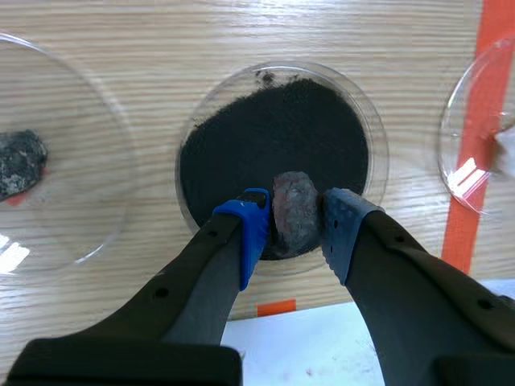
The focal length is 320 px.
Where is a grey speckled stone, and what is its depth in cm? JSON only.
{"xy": [20, 161], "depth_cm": 10.8}
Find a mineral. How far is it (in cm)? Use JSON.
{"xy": [295, 203], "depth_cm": 13.5}
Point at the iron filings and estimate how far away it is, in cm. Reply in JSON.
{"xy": [273, 129], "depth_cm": 13.8}
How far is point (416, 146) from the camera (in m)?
0.157
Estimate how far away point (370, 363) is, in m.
0.193
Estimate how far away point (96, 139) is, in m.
0.127
